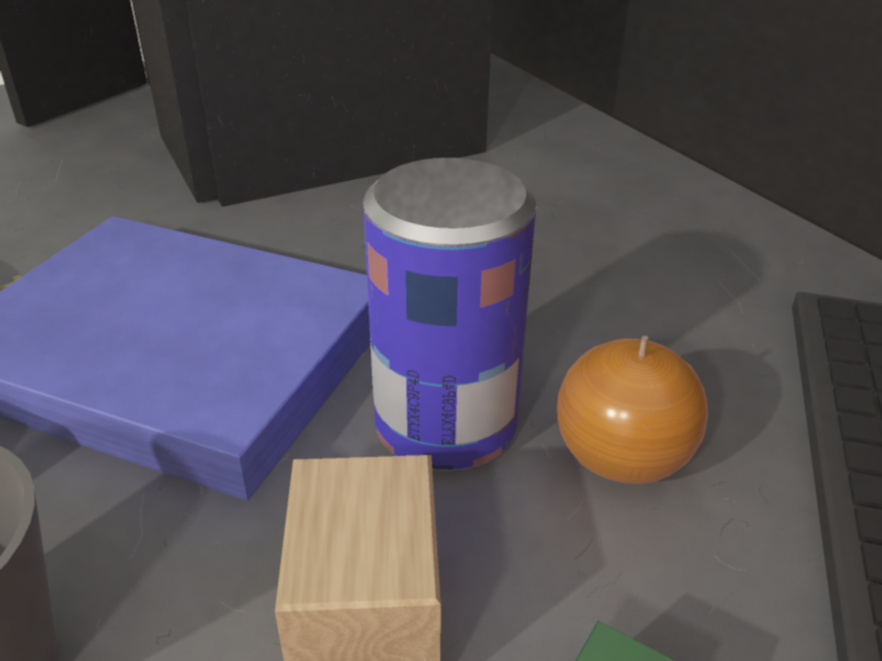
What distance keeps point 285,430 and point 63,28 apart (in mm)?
459

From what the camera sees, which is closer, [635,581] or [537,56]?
[635,581]

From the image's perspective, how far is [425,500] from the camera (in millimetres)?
283

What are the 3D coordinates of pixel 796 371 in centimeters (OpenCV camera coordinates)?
(18.1, 2.1, 42.5)

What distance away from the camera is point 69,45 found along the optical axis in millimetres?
662

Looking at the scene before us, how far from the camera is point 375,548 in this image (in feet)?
0.874

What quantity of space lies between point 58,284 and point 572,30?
1.747 ft

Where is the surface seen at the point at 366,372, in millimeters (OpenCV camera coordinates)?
(-38, 21, 421)

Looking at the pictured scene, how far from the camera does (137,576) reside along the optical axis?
1.052ft

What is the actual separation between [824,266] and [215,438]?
0.373m

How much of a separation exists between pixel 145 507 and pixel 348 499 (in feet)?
0.376

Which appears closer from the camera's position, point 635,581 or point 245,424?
point 635,581

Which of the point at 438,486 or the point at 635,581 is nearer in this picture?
the point at 635,581

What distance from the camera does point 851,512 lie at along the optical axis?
1.088 feet

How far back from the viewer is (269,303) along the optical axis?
16.61 inches

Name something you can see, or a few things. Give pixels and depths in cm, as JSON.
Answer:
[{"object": "box", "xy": [178, 350], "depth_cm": 39.1}]

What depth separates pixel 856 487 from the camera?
33.9 centimetres

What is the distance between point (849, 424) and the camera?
0.368 metres
